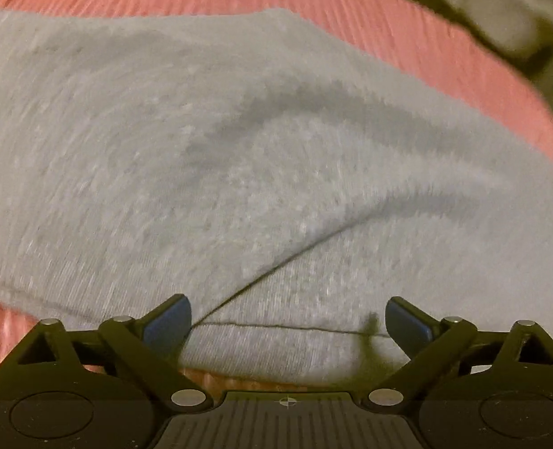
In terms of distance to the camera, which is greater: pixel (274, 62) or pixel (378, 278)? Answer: pixel (274, 62)
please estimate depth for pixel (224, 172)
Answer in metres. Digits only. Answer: 0.193
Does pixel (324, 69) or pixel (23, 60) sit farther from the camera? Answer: pixel (324, 69)
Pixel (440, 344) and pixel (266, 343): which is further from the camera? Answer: pixel (266, 343)
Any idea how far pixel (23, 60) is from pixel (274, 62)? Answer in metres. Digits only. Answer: 0.180
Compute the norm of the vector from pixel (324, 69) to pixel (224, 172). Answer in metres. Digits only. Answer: 0.117
